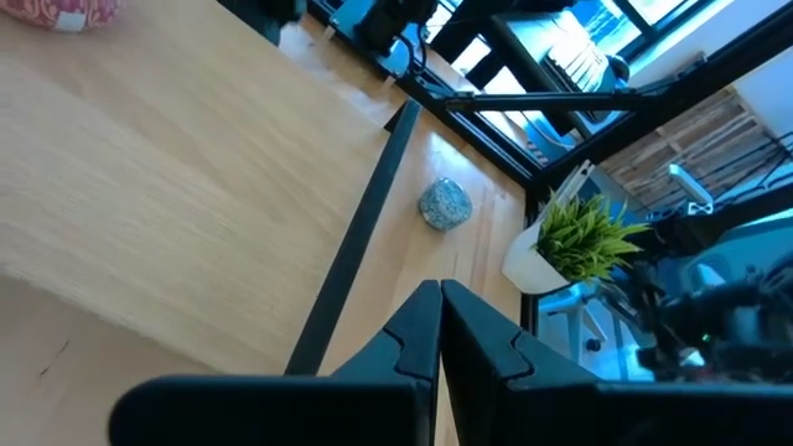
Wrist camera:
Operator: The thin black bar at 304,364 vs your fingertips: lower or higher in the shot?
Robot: lower
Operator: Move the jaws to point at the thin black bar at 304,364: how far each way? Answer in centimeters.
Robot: left by 4.5 and down by 4.2
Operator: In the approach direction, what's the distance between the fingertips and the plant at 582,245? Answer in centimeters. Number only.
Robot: 33.3
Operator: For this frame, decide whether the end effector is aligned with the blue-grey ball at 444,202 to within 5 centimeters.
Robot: no
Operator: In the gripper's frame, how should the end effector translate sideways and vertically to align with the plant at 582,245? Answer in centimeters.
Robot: right by 20.1 and down by 12.4
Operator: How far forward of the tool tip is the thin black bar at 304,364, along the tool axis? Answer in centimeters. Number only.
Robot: 2.4
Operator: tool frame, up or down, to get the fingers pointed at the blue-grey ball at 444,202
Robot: down
